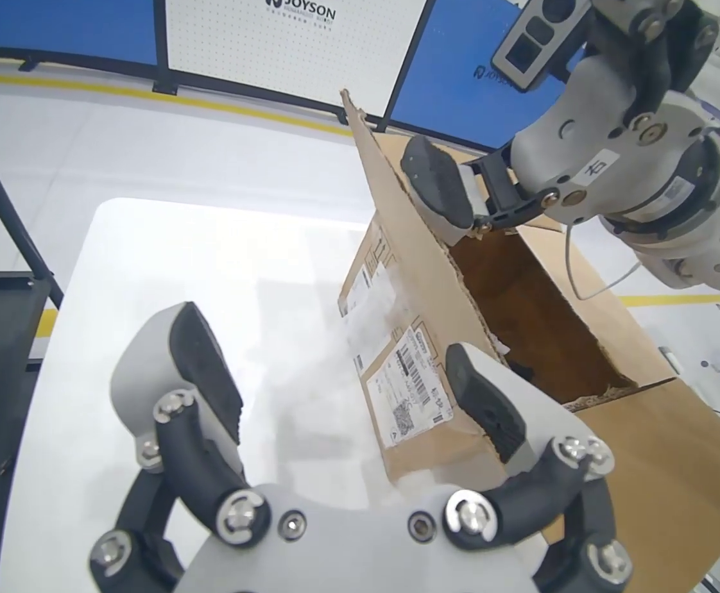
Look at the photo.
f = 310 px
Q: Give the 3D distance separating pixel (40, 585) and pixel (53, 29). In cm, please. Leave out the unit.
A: 271.5
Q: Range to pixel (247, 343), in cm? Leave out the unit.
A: 35.8
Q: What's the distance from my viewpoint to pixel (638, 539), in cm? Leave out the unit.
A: 15.4
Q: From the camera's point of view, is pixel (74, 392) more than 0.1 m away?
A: Yes
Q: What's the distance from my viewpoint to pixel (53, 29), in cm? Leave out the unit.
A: 158.3
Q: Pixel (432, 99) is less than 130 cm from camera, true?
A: No
